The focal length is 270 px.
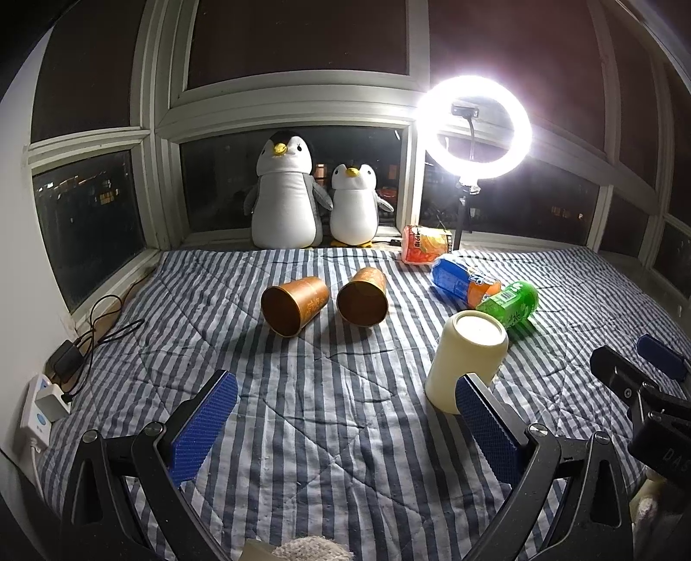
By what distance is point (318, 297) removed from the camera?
375 millimetres

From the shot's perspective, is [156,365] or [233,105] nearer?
[156,365]

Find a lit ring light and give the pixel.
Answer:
[473,127]

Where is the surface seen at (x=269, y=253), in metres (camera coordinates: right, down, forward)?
(-0.172, -0.089, 0.571)

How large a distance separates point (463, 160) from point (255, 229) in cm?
52.3

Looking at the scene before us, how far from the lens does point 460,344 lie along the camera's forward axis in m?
0.22

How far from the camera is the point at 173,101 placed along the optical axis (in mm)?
454

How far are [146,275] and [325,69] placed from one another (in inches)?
26.70

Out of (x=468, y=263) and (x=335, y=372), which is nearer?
(x=335, y=372)

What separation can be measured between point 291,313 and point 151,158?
0.61m

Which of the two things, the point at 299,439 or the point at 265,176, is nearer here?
the point at 299,439

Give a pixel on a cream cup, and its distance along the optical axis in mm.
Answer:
(469, 358), 220 mm

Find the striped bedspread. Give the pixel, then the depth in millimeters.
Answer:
(328, 406), 264 millimeters

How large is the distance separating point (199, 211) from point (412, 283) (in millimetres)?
646

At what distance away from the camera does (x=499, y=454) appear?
66mm

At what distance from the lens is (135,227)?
56.2cm

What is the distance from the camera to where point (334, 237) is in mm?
658

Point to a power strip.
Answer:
(37, 414)

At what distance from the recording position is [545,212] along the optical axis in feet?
2.36

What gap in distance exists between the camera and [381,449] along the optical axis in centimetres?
21.9

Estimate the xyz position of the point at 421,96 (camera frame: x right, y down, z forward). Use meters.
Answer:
(0.184, -0.482, 0.498)
